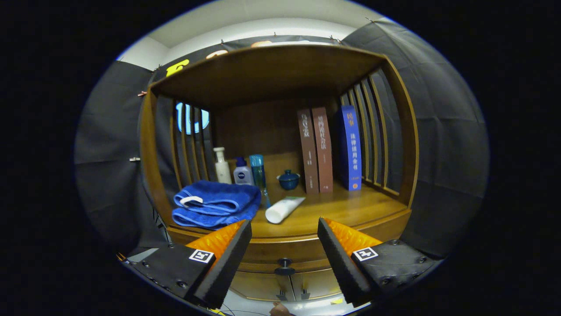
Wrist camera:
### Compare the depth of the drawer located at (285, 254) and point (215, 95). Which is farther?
Point (215, 95).

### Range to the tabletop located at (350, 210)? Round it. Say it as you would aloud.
Twenty-six centimetres.

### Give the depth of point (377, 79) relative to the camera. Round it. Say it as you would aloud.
Sixty-four centimetres.

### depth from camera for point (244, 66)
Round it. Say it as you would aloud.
Twenty-three centimetres.

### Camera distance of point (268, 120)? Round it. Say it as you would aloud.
Fifty-three centimetres.

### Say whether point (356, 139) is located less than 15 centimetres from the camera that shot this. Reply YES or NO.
NO.

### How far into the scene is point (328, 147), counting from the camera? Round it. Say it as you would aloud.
Thirty-seven centimetres.

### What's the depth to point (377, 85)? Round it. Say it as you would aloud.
Sixty-five centimetres.

